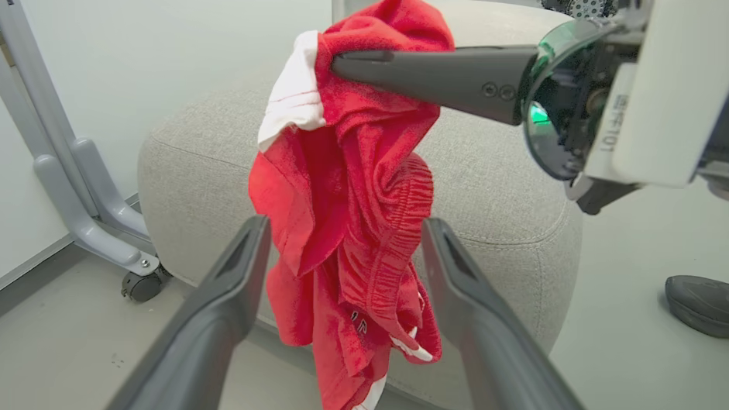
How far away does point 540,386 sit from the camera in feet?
0.216

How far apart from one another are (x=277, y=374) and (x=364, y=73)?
53.5 centimetres

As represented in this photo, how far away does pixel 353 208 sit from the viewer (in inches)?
6.80

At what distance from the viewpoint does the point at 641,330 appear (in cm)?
67.6

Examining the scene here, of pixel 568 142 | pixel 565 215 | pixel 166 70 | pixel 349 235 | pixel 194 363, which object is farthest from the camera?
pixel 166 70

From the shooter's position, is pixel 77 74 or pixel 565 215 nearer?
pixel 565 215

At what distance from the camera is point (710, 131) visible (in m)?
0.100

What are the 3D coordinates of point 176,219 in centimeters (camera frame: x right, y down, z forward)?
(-24.6, 1.9, 47.3)

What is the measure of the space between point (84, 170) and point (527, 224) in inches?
28.85

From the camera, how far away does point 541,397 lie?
6.4 cm

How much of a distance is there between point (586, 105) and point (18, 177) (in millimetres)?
776

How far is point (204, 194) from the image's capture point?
0.436m

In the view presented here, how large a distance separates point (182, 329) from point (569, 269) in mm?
386

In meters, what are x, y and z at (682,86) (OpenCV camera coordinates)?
(0.080, -0.030, 0.098)

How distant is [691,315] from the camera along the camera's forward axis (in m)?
0.679

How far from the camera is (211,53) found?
0.886 metres

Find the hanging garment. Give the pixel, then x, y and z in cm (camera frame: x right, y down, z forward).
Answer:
(342, 198), at (-1.1, -0.4, 17.7)

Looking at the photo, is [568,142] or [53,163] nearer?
[568,142]
